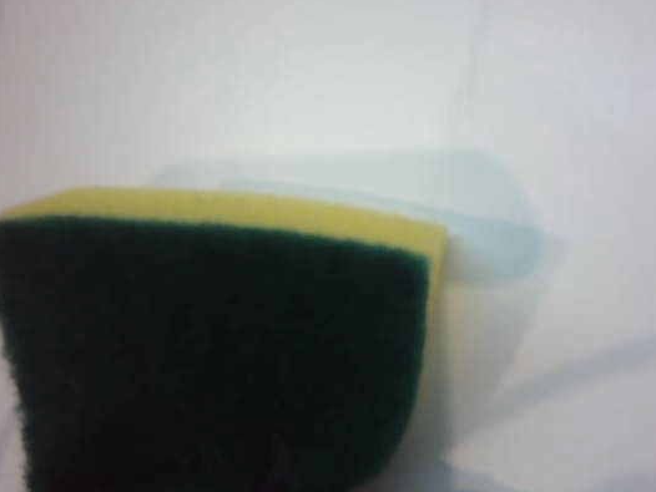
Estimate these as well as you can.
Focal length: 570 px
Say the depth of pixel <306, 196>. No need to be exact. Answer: 11 centimetres
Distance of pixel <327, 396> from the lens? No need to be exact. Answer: 9 centimetres
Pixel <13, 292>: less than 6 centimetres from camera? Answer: no
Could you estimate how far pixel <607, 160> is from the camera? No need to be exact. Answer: 9 centimetres
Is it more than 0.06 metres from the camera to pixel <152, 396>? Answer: yes
